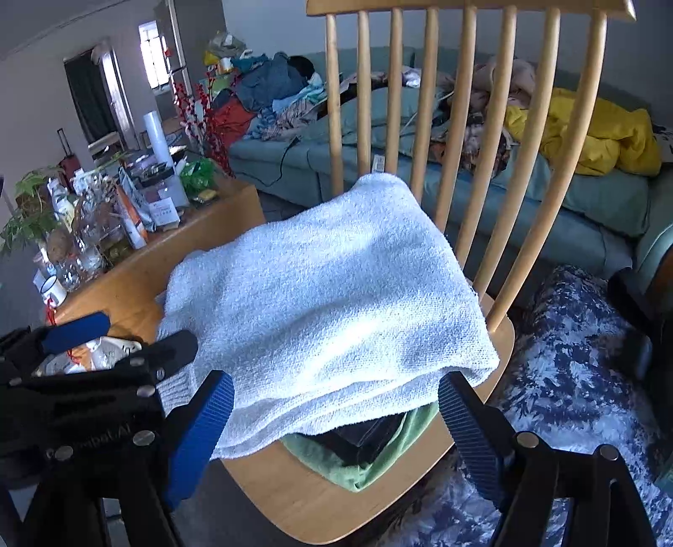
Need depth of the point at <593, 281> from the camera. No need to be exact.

Approximately 16 in.

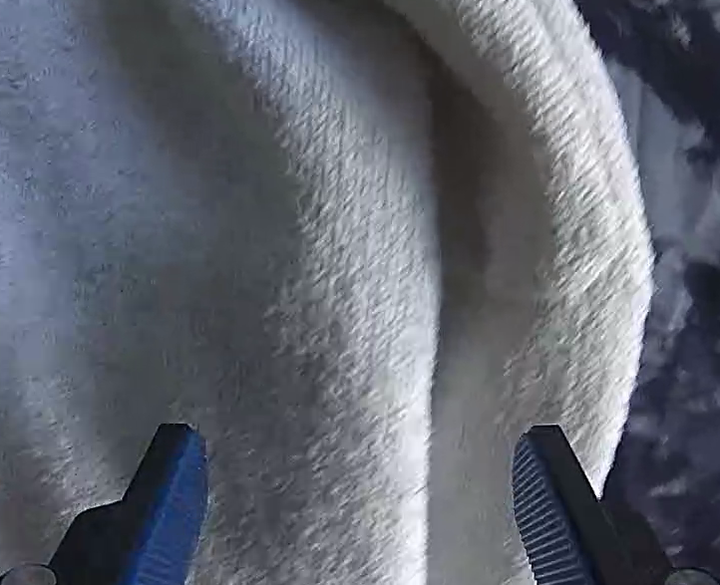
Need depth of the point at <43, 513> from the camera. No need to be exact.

Approximately 4 in.

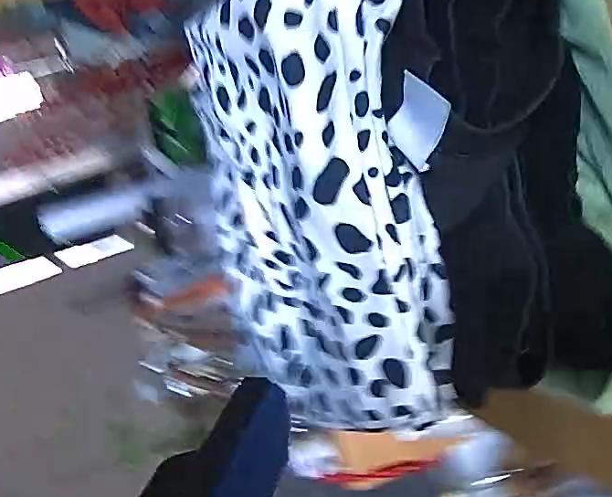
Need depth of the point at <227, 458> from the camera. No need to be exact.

Approximately 3 in.

